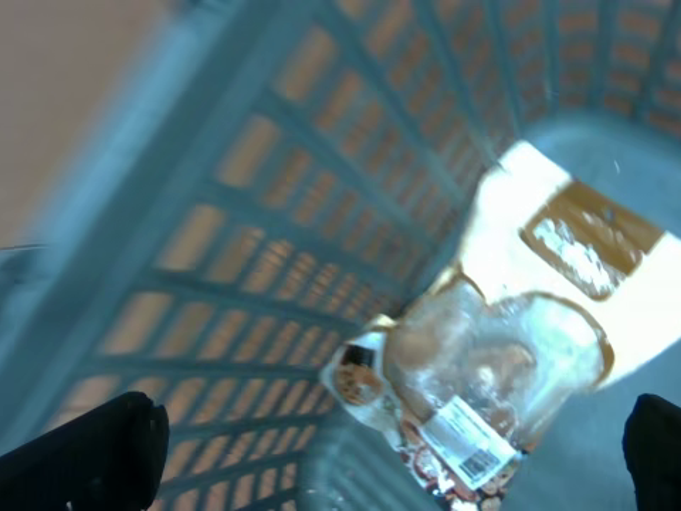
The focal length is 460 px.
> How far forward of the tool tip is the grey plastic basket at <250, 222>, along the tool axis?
Roughly 10 cm
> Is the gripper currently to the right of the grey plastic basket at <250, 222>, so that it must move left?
Yes
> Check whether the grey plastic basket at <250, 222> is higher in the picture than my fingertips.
Yes
